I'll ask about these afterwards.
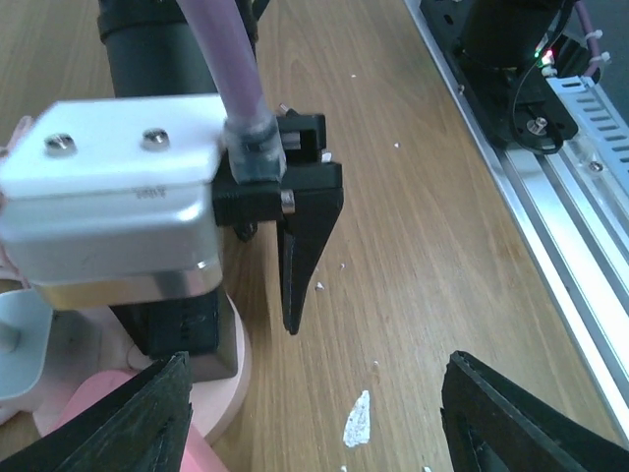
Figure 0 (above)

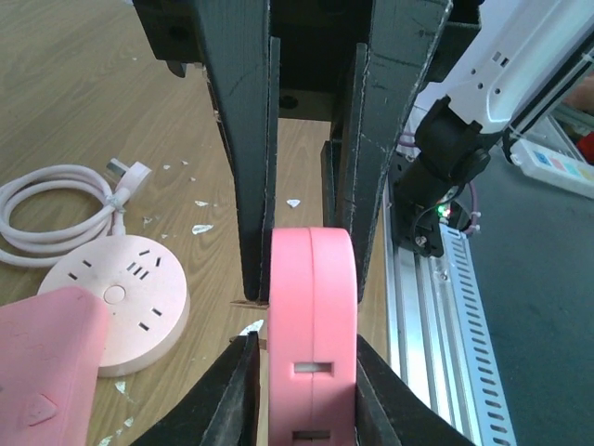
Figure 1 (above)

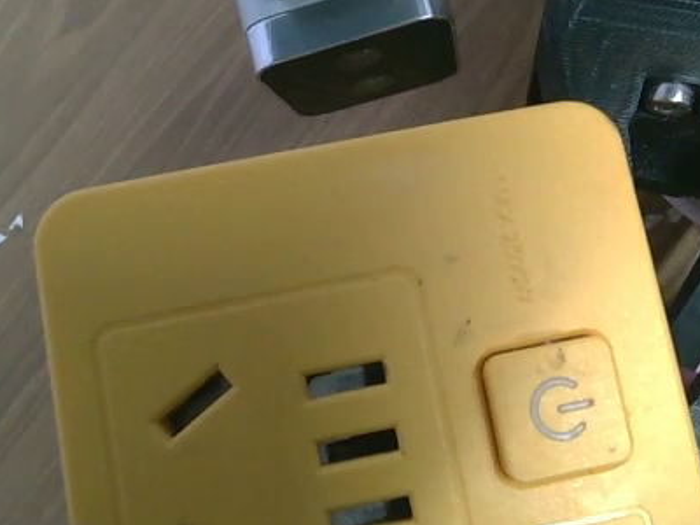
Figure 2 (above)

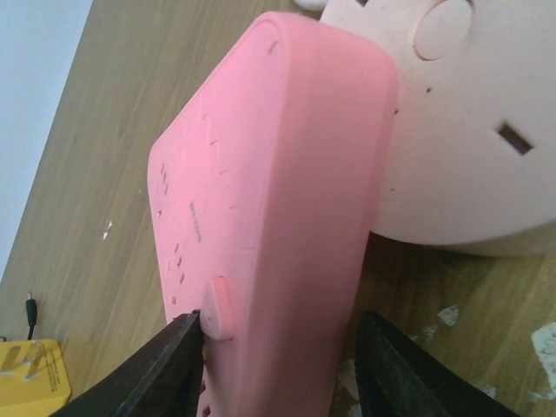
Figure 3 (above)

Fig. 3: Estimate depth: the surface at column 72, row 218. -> 31.5 centimeters.
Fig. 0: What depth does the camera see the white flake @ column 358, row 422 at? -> 20.0 centimeters.
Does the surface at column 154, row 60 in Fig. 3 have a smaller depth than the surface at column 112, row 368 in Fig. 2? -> No.
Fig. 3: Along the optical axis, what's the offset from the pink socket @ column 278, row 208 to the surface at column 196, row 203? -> 3.7 centimeters.
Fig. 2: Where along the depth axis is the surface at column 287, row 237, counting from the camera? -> 6.8 centimeters.
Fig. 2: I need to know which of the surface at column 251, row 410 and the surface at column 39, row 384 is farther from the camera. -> The surface at column 39, row 384.
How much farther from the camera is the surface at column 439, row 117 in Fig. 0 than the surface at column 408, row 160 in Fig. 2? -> 24.4 centimeters.
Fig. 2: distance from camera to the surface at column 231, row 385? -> 6.7 centimeters.
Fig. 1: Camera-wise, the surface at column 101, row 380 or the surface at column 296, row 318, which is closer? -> The surface at column 296, row 318.
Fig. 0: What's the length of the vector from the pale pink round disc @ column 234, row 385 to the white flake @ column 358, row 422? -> 6.8 centimeters.
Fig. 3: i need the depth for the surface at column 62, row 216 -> 33.2 centimeters.
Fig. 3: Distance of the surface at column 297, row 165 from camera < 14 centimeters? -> Yes.
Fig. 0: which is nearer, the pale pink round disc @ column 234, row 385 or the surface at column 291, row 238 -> The surface at column 291, row 238.
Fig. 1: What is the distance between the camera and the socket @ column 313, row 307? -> 7.1 centimeters.
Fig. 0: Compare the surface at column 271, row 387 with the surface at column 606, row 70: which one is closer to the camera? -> The surface at column 271, row 387.
